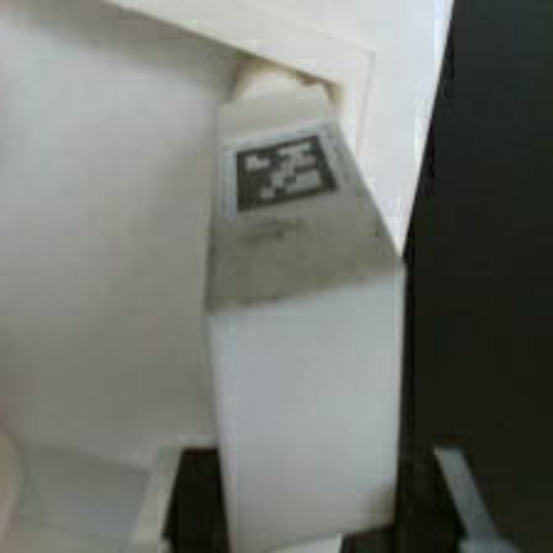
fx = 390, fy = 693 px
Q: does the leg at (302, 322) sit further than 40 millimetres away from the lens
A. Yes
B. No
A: A
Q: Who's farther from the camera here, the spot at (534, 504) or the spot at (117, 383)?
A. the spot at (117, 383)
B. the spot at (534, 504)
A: B
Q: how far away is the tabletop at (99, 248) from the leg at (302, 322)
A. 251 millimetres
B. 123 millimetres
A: B
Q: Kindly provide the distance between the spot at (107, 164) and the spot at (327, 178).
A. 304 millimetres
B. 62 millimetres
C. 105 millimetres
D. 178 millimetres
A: C
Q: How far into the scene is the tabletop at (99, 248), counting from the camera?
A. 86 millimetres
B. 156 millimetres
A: B
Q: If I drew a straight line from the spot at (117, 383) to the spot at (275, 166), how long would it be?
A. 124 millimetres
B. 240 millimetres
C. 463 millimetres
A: A
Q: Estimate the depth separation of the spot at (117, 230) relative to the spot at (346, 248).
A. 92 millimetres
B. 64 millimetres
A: A
